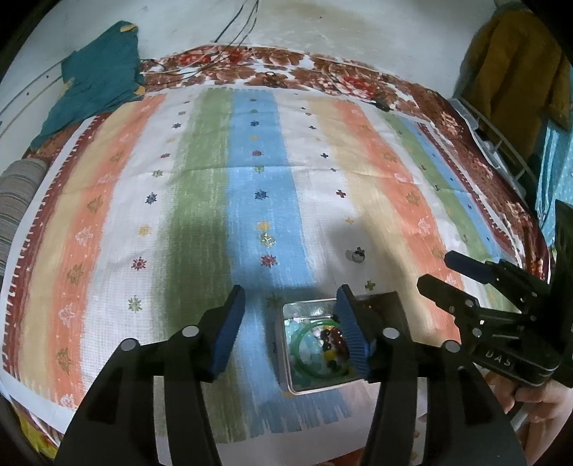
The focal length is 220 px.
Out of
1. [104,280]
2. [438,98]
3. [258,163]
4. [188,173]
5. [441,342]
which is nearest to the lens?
[104,280]

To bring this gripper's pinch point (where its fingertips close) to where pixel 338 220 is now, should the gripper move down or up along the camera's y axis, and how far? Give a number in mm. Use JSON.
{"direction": "up", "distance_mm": 62}

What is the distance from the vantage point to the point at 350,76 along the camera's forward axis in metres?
0.722

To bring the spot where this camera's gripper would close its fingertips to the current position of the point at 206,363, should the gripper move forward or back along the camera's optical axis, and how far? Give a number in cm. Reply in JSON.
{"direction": "back", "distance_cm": 6.6}

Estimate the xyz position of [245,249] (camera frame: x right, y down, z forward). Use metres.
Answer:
(-0.061, 0.018, 0.299)

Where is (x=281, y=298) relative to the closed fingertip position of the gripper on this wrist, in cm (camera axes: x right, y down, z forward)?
(-1.1, 4.4, 14.4)

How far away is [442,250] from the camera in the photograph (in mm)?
375

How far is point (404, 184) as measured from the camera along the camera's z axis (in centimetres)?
45.5

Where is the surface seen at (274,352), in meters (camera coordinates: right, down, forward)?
(-0.019, 0.136, 0.233)

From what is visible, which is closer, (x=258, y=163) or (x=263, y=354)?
(x=263, y=354)

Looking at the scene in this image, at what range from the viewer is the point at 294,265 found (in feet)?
0.994

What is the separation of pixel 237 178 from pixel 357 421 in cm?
39.6

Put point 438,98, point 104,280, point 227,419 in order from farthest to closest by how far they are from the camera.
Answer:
point 438,98 > point 104,280 > point 227,419

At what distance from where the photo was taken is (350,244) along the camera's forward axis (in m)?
0.336

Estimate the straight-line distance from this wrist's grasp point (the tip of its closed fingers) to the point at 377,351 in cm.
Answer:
6.8

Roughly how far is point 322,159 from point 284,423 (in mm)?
447

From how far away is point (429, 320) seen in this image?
11.29 inches

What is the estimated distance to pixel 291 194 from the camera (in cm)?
36.5

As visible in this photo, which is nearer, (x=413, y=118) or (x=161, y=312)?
(x=161, y=312)

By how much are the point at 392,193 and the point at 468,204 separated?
32.6 cm

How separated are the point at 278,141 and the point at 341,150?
14.3 cm

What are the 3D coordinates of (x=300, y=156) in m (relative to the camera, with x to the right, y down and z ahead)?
(0.021, -0.163, 0.426)

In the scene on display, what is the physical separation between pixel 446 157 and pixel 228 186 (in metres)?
0.783

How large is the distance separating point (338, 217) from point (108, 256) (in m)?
0.373

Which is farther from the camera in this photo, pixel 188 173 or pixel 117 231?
pixel 188 173

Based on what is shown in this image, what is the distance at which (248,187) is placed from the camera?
1.174 feet

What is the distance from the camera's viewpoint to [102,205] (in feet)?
0.915
